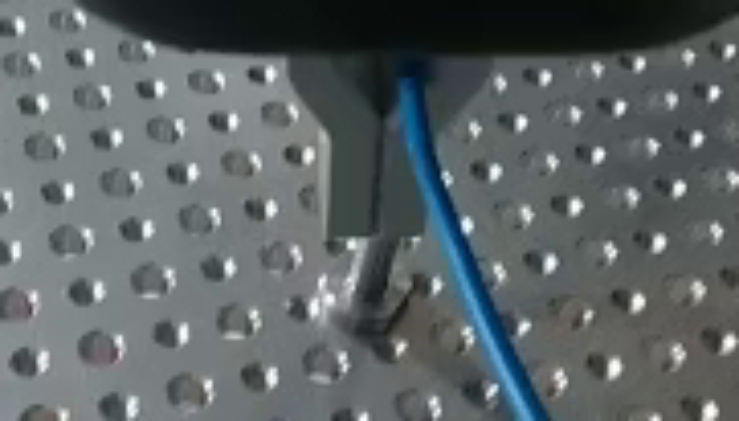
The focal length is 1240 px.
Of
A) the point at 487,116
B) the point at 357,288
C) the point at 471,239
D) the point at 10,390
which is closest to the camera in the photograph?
the point at 10,390

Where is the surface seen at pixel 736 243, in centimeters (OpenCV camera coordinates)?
(8.4, 0.7, 29.3)

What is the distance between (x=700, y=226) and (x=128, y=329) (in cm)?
13.6

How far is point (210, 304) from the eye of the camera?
255 millimetres

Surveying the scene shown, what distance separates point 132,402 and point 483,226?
0.298ft

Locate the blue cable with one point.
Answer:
(508, 390)

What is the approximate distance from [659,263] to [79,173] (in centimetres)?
13.1

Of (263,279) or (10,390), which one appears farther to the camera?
(263,279)

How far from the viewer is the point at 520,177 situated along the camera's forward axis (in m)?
0.29

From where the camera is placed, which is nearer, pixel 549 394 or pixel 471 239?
pixel 549 394

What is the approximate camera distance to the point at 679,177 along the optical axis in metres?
0.30

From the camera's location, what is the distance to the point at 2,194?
0.871 feet

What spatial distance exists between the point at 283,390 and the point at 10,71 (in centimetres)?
10.9

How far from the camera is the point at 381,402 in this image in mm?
247

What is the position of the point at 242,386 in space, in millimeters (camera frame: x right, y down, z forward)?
(-25, 34, 243)

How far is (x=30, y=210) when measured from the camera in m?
0.26

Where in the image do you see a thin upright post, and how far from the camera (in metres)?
(381, 304), 0.257 metres

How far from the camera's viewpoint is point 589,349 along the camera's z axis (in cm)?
26.5

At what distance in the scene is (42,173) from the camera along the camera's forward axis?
0.887 ft
